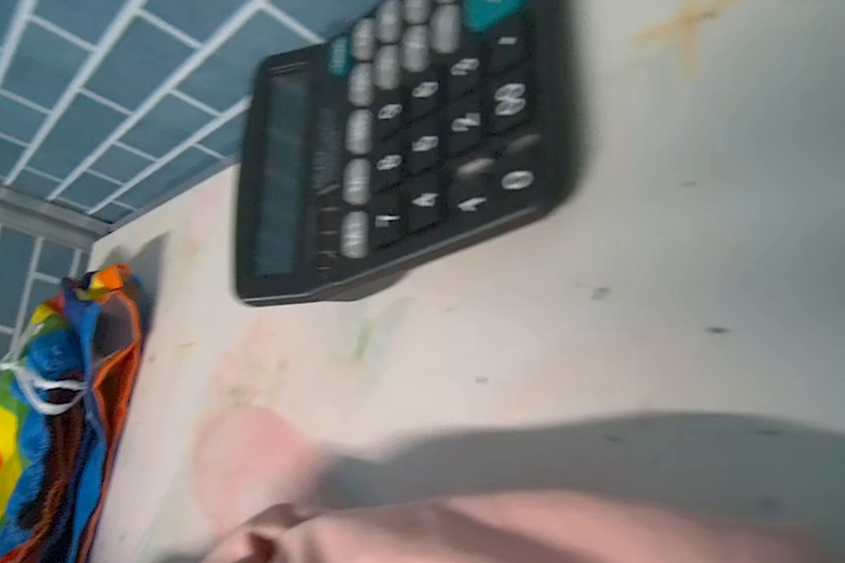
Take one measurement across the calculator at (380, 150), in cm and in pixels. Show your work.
Actual span ≈ 14.9 cm
Opposite edges: (234, 242), (564, 37)
Span in the image = √((564 − 234)² + (242 − 37)²) = 388 px
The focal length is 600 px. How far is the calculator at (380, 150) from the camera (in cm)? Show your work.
Distance = focal length × actual span ÷ span in the image = 600 × 14.9 ÷ 388 = 23.0 cm
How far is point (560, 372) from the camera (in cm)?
17.3
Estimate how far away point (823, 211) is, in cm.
13.1
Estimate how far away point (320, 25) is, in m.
0.288
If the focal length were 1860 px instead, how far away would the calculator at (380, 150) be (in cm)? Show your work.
Distance = focal length × actual span ÷ span in the image = 1860 × 14.9 ÷ 388 = 71.4 cm
